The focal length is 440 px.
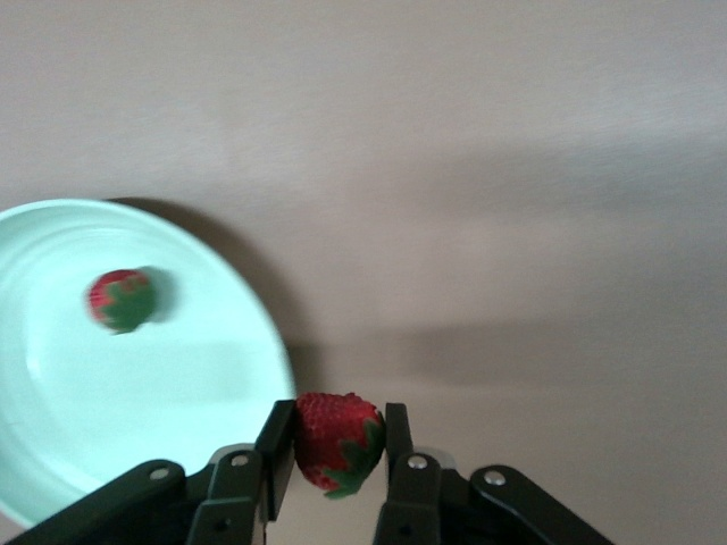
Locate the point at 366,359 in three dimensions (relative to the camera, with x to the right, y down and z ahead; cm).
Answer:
(0.0, 4.3, 23.2)

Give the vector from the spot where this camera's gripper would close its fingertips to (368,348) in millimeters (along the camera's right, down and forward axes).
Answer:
(11, -25, 66)

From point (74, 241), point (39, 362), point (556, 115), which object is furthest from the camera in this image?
point (39, 362)

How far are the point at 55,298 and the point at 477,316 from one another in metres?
0.225

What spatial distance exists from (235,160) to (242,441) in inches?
5.88

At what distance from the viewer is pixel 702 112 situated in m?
0.193

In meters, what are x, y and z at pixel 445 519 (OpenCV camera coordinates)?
(0.019, 0.059, 0.107)

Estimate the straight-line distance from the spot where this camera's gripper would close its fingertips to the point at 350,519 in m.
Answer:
0.122

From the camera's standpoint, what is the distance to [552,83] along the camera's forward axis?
195mm

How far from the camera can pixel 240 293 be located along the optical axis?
20.0cm

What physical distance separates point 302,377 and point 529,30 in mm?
199

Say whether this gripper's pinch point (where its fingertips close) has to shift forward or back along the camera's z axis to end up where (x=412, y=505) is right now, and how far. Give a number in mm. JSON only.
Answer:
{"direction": "back", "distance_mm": 72}

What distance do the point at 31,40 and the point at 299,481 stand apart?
0.265 m

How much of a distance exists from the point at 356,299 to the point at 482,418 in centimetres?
9.4

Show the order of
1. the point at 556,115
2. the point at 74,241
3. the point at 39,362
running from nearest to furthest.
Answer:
the point at 556,115 → the point at 74,241 → the point at 39,362

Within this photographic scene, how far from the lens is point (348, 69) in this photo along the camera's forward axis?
20.1 cm

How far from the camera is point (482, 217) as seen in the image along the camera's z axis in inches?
8.31

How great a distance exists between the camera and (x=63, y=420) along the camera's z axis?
0.832 feet

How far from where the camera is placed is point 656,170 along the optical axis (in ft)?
0.655

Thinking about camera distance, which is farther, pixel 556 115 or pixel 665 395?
pixel 665 395

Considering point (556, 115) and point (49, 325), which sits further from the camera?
point (49, 325)

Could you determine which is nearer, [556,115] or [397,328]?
[556,115]

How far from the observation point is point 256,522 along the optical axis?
87 mm

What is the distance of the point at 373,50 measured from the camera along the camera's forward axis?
19.8 centimetres

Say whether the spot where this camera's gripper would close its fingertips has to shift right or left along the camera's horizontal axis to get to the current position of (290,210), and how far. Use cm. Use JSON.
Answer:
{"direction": "left", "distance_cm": 2.8}

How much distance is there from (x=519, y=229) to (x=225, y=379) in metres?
0.170

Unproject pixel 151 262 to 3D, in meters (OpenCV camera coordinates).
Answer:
(-0.110, -0.007, 0.224)
